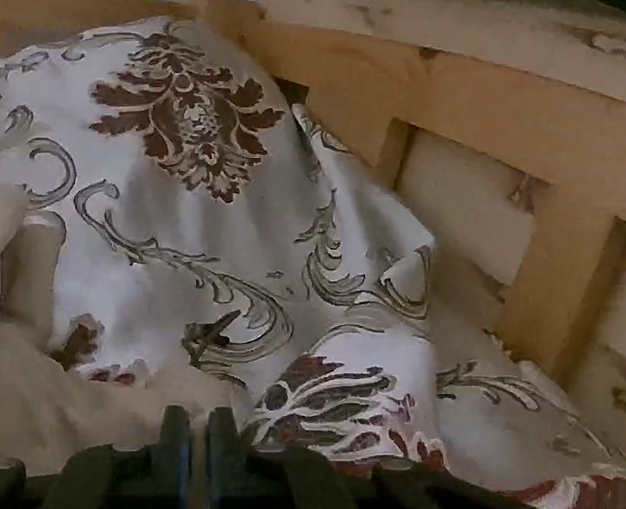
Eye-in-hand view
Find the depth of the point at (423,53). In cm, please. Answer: It's about 37.5 cm away.
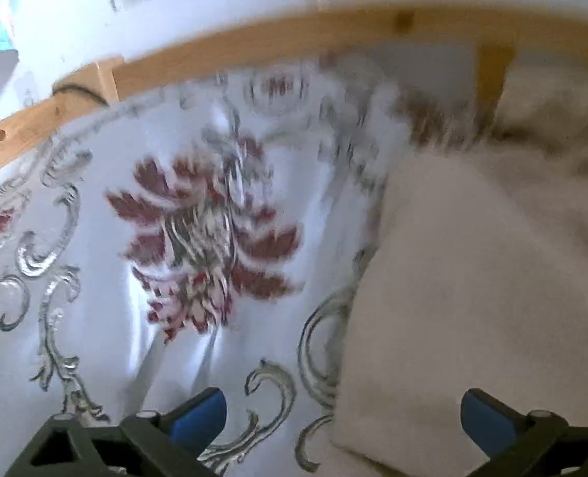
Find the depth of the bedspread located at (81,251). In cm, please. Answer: It's about 22.0 cm away.
